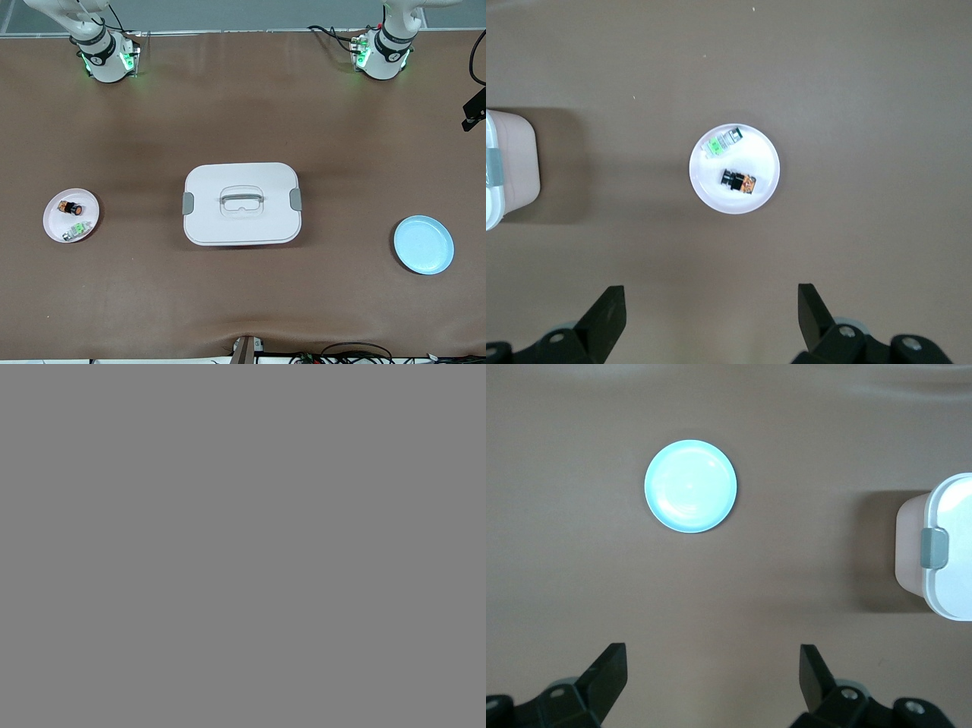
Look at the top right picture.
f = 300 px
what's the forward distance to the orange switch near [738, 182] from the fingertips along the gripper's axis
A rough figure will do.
43 centimeters
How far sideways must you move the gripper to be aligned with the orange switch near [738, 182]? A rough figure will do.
right 3 centimeters
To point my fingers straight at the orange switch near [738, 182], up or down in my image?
up
